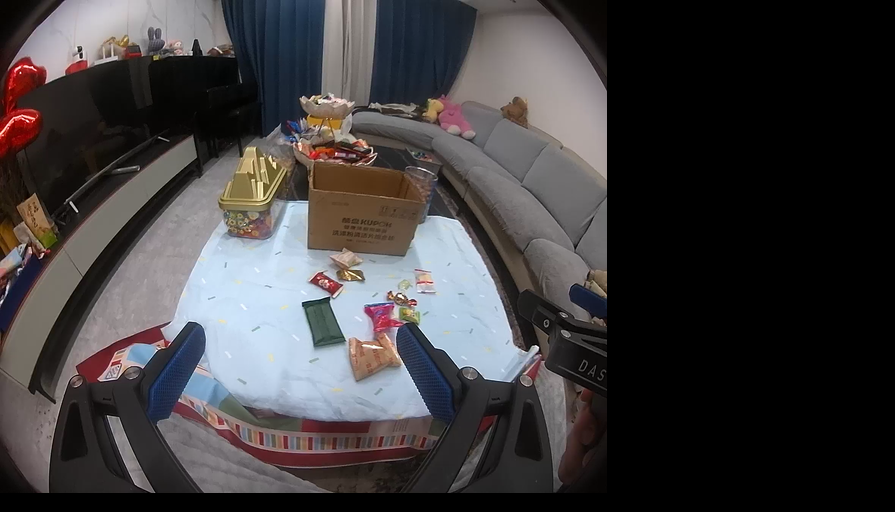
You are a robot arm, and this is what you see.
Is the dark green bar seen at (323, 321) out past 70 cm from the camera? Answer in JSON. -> {"estimate": false}
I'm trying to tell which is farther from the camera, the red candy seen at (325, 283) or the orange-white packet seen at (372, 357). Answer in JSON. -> {"estimate": "red candy"}
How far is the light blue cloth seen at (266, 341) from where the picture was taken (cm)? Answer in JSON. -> {"estimate_cm": 36.4}
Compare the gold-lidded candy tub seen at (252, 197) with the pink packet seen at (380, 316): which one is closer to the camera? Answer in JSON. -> {"estimate": "pink packet"}
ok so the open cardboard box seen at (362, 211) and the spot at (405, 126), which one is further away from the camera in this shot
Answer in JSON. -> {"estimate": "spot at (405, 126)"}
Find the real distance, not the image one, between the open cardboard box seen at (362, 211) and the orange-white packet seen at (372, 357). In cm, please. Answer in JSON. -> {"estimate_cm": 26.8}
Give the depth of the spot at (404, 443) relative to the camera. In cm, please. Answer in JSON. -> {"estimate_cm": 33.2}
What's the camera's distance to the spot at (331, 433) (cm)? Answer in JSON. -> {"estimate_cm": 34.8}
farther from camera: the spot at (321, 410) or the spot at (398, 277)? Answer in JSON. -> {"estimate": "spot at (398, 277)"}
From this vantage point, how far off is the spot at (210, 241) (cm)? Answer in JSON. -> {"estimate_cm": 53.7}
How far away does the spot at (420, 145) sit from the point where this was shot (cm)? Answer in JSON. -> {"estimate_cm": 173.5}
